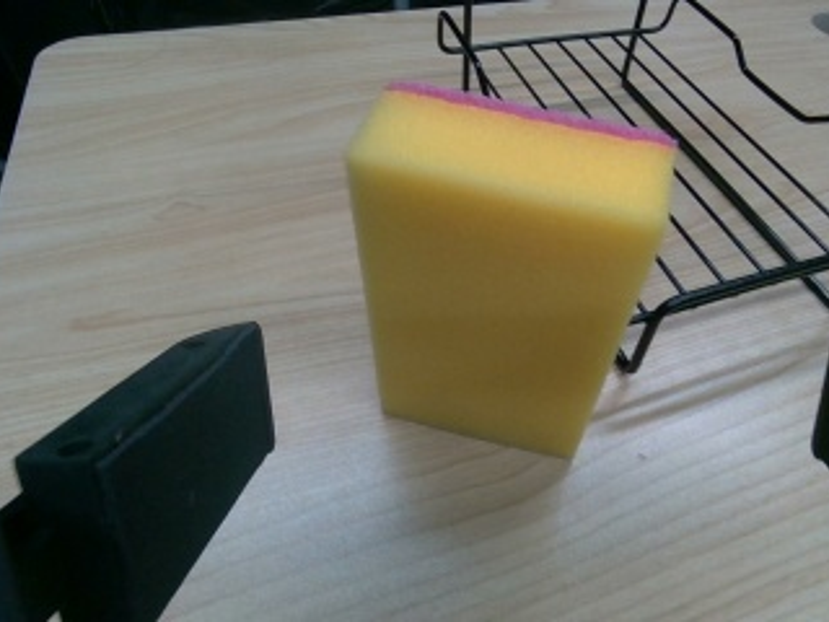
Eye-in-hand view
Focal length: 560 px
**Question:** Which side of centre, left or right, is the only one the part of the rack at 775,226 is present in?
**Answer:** Right

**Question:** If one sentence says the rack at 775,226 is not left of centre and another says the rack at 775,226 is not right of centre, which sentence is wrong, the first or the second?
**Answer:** The second

